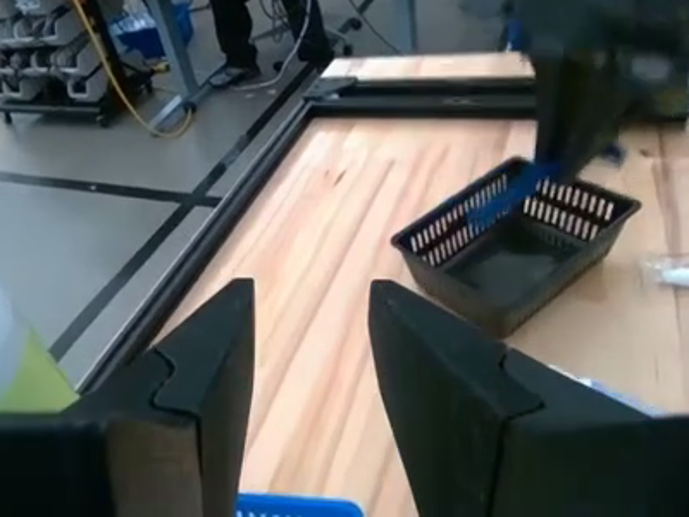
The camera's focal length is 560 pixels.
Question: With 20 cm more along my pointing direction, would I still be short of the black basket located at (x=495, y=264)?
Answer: Yes

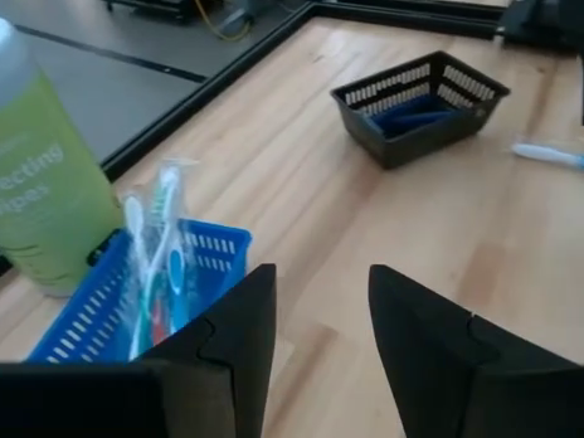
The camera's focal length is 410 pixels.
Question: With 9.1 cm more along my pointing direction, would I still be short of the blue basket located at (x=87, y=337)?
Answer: Yes

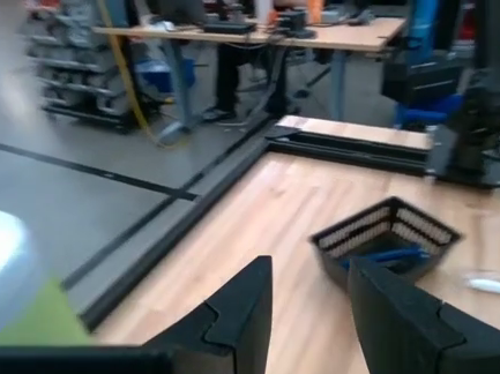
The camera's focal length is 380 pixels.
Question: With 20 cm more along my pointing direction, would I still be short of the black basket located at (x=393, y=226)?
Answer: Yes

